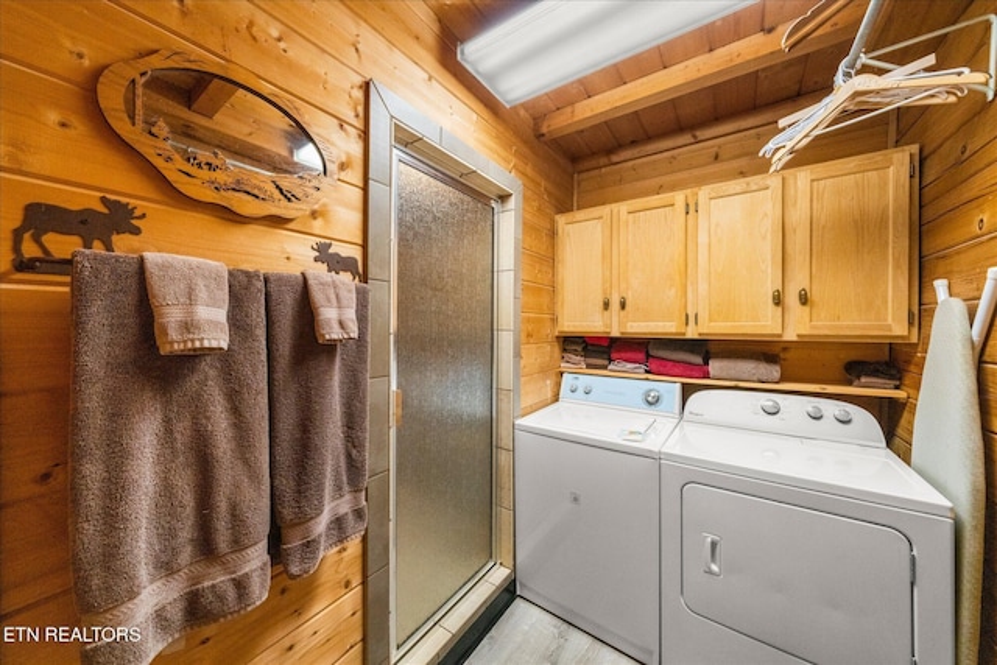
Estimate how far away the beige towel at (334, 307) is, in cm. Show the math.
Edge pixels: (325, 271), (340, 342)
Physical size ≈ 18.5 cm
Apparent size = √((340 − 325)² + (342 − 271)²) = 73 px
Focal length ≈ 350 px
Depth = focal length × physical size ÷ apparent size = 350 × 18.5 ÷ 73 = 88.7 cm
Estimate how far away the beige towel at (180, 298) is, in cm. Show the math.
Edge pixels: (185, 256), (185, 354)
Physical size ≈ 18.3 cm
Apparent size = 354 − 256 = 98 px
Depth = focal length × physical size ÷ apparent size = 350 × 18.3 ÷ 98 = 65.4 cm
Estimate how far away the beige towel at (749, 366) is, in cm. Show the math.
Edge pixels: (708, 368), (781, 368)
Physical size ≈ 38.0 cm
Apparent size = 781 − 708 = 73 px
Depth = focal length × physical size ÷ apparent size = 350 × 38.0 ÷ 73 = 182.2 cm
